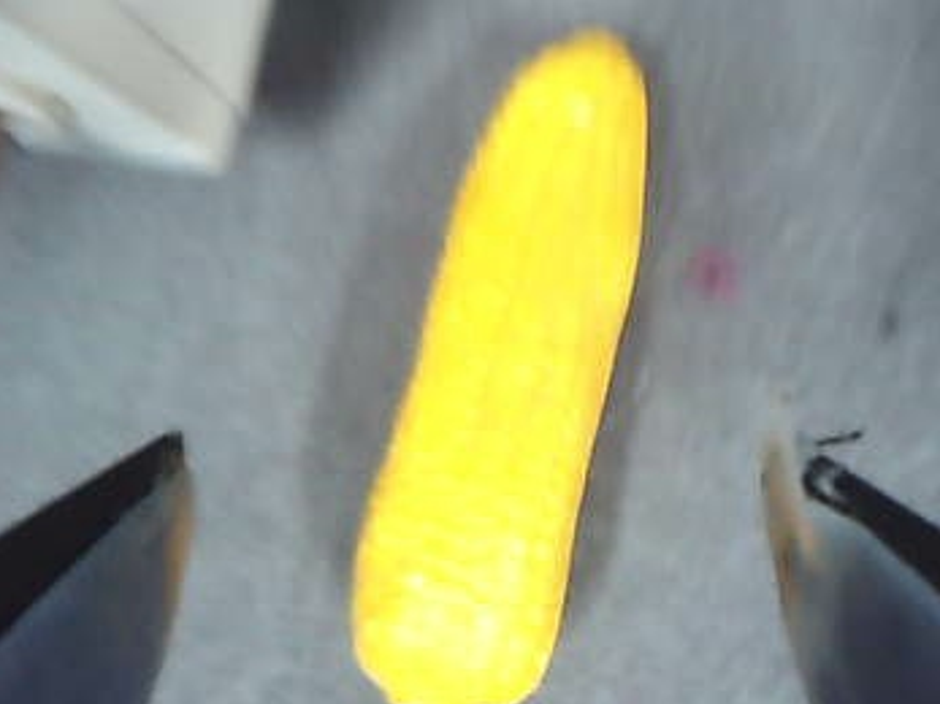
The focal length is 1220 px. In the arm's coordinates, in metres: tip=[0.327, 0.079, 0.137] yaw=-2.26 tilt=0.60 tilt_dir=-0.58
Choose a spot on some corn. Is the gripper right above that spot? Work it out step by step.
Corn: pixel (505, 356)
Going straight down, the gripper lands at: (519, 482)
Gap right in the image ≈ -0.003 m
Gap up in the image ≈ 0.022 m
Image right, in the arm's axes = (cos(yaw), sin(yaw)) = (cos(-2.26), sin(-2.26)) = (-0.636, -0.772)
Image up, in the arm's axes = (-sin(yaw), cos(yaw)) = (0.772, -0.636)
Move = gap right × image right + gap up × image up = -0.003 × (-0.636, -0.772) + 0.022 × (0.772, -0.636) = (0.019, -0.012) m
Target = tip + move = (0.327, 0.079) + (0.019, -0.012) = (0.346, 0.067) m
Length of the move = √(0.019² + (-0.012)²) = 0.022 m
Lined up (within 0.02 m)? 0.022 ≥ 0.02, so no
